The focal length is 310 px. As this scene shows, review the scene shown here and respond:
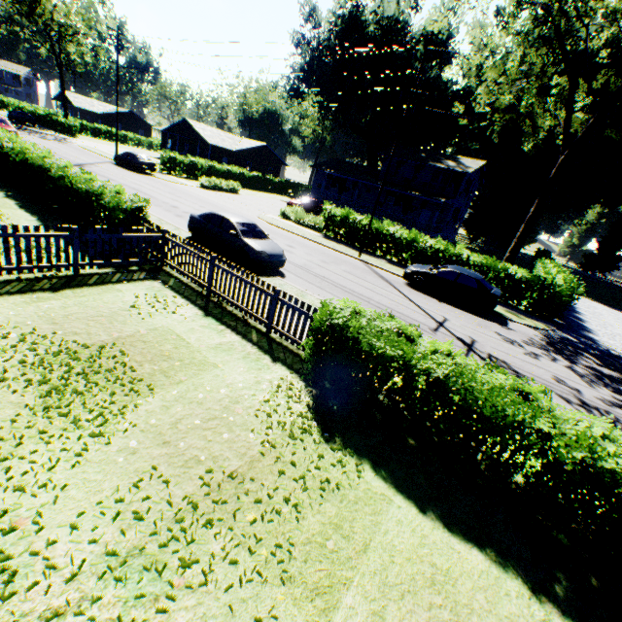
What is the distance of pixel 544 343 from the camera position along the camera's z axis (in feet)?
45.4

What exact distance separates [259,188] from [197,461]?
4867cm

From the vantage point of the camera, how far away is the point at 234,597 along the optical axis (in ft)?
10.5

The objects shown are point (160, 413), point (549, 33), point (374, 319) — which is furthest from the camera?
point (549, 33)

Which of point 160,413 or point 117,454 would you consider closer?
point 117,454

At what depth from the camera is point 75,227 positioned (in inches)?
317

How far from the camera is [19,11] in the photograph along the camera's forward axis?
4531cm

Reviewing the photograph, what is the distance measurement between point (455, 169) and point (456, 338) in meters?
30.4

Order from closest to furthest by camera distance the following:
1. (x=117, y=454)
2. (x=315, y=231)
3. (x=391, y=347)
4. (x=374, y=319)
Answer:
1. (x=117, y=454)
2. (x=391, y=347)
3. (x=374, y=319)
4. (x=315, y=231)

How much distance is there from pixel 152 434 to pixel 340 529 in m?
2.99

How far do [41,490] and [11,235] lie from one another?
21.2 feet

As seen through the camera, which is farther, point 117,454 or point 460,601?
point 117,454

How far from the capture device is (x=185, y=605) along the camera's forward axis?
3.03 meters

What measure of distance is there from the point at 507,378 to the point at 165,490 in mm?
5605

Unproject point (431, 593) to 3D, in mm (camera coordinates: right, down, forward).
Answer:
(1421, 3342, 3682)

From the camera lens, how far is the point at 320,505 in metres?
4.31

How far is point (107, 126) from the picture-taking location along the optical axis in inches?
2373

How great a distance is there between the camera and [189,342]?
701 centimetres

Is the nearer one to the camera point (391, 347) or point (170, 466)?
point (170, 466)

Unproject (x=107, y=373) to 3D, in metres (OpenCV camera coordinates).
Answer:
(-3.60, 1.11, 5.49)

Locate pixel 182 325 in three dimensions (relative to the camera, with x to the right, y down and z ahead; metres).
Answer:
(-3.14, 0.34, 7.59)

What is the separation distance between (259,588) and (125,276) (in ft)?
28.4

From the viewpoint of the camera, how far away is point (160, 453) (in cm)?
441
